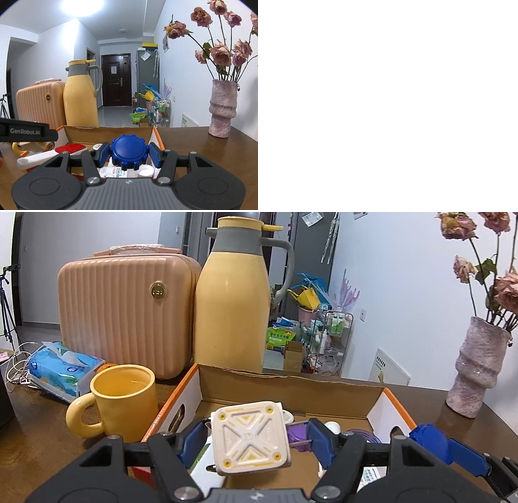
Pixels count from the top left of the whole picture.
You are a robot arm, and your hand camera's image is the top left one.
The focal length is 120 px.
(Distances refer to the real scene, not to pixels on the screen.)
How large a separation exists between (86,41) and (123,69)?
1.884 meters

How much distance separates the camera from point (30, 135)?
83mm

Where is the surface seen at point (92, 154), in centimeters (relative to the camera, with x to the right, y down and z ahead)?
(-3.3, 3.4, 10.1)

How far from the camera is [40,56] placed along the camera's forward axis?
2.287 m

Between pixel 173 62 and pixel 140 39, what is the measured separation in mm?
3006

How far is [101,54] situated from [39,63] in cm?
255.7

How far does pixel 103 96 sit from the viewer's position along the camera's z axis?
4.730 m

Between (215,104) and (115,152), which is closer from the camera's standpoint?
(115,152)

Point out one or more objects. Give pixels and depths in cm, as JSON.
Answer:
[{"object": "pink vase", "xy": [222, 108], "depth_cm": 37.0}, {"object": "dark wooden table", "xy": [201, 150], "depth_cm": 34.0}]

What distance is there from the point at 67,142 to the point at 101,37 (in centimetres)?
445.8

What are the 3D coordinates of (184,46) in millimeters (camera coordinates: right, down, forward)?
(659, -836, 1139)

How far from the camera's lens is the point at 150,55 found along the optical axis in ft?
8.789

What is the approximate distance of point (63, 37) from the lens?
7.098 feet

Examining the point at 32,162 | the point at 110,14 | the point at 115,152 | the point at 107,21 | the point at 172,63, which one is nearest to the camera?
the point at 115,152

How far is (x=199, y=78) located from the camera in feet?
3.126

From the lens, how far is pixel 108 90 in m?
4.647

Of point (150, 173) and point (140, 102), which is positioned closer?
point (150, 173)

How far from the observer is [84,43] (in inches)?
110.76
